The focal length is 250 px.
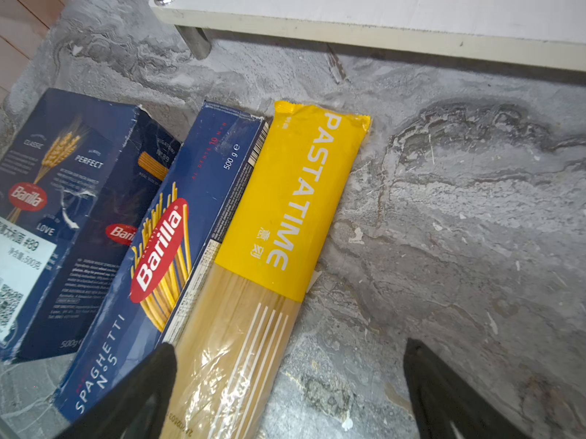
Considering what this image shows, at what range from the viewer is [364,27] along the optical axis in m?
0.182

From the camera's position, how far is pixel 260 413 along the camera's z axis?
175 mm

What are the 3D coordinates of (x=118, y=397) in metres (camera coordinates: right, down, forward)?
(-0.050, 0.047, 0.069)

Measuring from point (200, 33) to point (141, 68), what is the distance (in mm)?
107

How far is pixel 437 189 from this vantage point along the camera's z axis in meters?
0.202

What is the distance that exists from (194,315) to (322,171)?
0.148 meters

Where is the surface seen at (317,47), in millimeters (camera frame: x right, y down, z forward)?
(27, -178, 270)

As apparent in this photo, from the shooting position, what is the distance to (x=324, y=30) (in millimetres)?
196

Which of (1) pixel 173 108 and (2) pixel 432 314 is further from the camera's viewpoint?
(1) pixel 173 108

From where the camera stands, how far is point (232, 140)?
0.214m

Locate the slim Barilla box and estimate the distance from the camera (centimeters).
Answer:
[180,228], 19.8 centimeters

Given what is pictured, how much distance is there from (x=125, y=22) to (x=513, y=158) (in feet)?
1.705

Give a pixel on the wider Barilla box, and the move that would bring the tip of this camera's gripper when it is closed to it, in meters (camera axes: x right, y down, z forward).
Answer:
[55, 198], offset (-0.189, -0.066, 0.097)

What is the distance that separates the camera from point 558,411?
15.3cm

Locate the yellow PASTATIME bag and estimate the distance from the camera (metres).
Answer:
(286, 198), 0.196 metres

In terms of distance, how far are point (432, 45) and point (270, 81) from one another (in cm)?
16.2

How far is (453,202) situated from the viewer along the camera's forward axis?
196 mm

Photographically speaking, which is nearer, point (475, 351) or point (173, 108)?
point (475, 351)

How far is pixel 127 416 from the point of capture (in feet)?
0.230

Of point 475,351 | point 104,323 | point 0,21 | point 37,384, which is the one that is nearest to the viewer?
point 475,351
